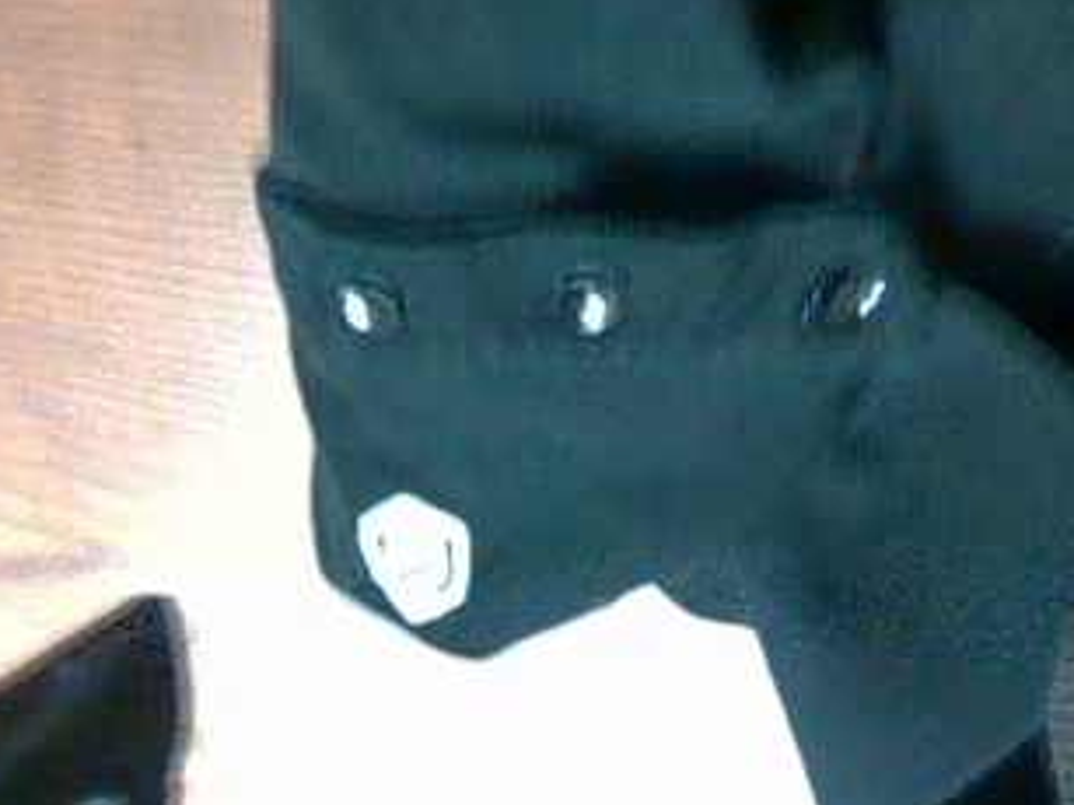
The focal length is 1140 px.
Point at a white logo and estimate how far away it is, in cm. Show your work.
Location: (411, 537)
Edge pixels: (392, 497), (448, 610)
Apparent size = √((448 − 392)² + (610 − 497)²) = 126 px
True size ≈ 2.4 cm
Depth = focal length × true size ÷ apparent size = 1140 × 2.4 ÷ 126 = 21.7 cm
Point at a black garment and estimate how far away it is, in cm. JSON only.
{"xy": [879, 162], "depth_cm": 18.3}
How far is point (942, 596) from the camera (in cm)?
19.7
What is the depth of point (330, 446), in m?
0.213
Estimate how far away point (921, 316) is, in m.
0.183
